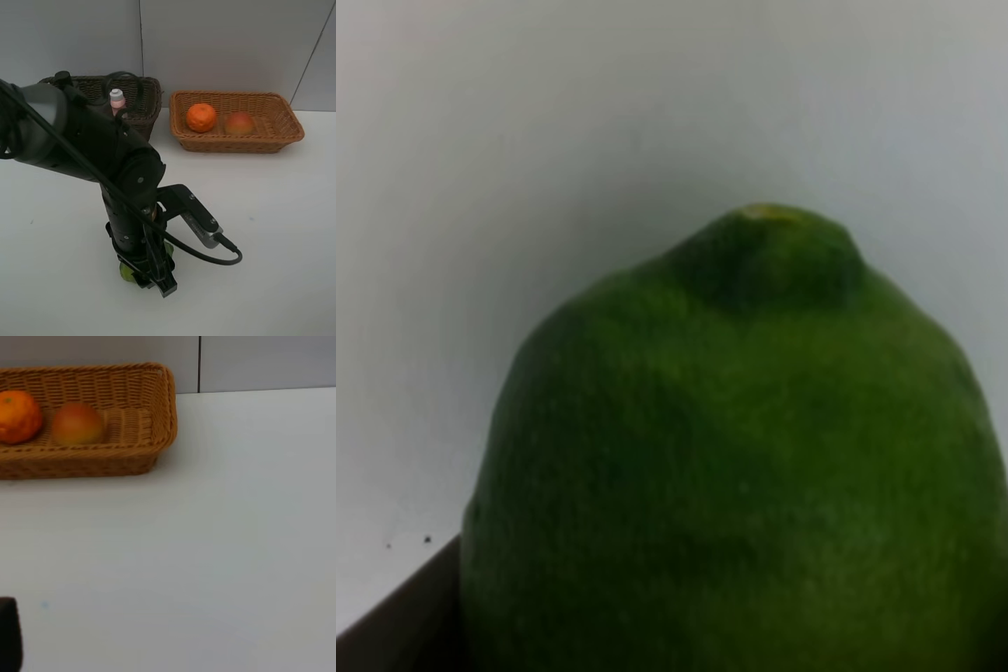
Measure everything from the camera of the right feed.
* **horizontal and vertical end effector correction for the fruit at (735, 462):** Left 0.2 cm / up 3.9 cm.
